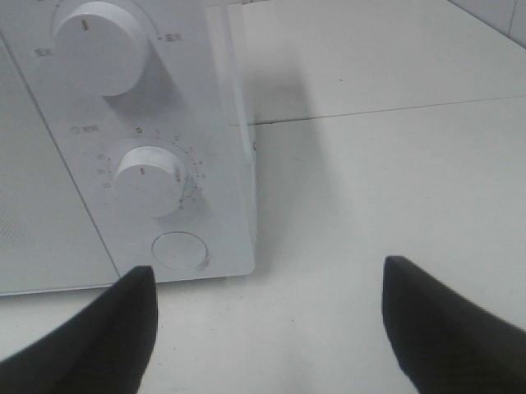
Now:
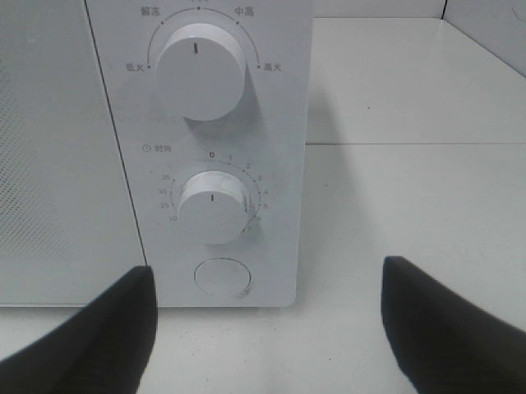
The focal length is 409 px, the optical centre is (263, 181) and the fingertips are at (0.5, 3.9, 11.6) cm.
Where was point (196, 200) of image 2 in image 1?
[128, 175]
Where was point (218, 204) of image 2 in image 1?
[149, 177]
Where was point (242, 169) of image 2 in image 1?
[172, 142]
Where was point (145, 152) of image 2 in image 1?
[74, 134]
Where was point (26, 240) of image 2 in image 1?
out of view
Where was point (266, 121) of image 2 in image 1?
[182, 92]
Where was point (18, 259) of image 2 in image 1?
out of view
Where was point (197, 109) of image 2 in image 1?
[104, 84]
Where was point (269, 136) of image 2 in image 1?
[189, 106]
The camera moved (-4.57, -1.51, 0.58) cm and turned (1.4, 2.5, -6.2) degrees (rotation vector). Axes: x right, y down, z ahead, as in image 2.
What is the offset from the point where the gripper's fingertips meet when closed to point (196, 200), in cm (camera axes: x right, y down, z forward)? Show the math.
In image 1: (128, 175)
Lens distortion: small
With the camera's turn undone = (128, 175) rotated by (-1.4, -2.5, 6.2) degrees = (109, 169)
Parallax in x = 109 − 196 = -87 px
Pixels from centre = 109 − 263 = -154 px
Depth = (focal length × move right − pixels from centre × move ahead) / parallax = (409 × (-4.57) − (-154) × 0.58) / (-87) = (-1869.13 − (-89.32)) / (-87) = -1779.81 / (-87) = 20.5 cm
Right of the camera = (x − centre x) × depth / focal length = (196 − 263) × 20.5 / 409 = -3.4 cm
Down from the camera = (y − centre y) × depth / focal length = (200 − 181) × 20.5 / 409 = 1.0 cm
From the fingertips = (right, down, depth) − fingertips = (-3.4, 1.0, 20.5) − (0.5, 3.9, 11.6) = (-3.9, -2.9, 8.9) cm
Would the fingertips close on that exact spot? no
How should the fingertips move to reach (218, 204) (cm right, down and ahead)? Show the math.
In image 1: (149, 177)
Lens distortion: small
With the camera's turn undone = (149, 177) rotated by (-1.4, -2.5, 6.2) degrees = (130, 174)
Parallax in x = 130 − 218 = -88 px
Pixels from centre = 130 − 263 = -133 px
Depth = (focal length × move right − pixels from centre × move ahead) / parallax = (409 × (-4.57) − (-133) × 0.58) / (-88) = (-1869.13 − (-77.14)) / (-88) = -1791.99 / (-88) = 20.4 cm
Right of the camera = (x − centre x) × depth / focal length = (218 − 263) × 20.4 / 409 = -2.2 cm
Down from the camera = (y − centre y) × depth / focal length = (204 − 181) × 20.4 / 409 = 1.1 cm
From the fingertips = (right, down, depth) − fingertips = (-2.2, 1.1, 20.4) − (0.5, 3.9, 11.6) = (-2.7, -2.8, 8.8) cm
Would the fingertips close on that exact spot? no
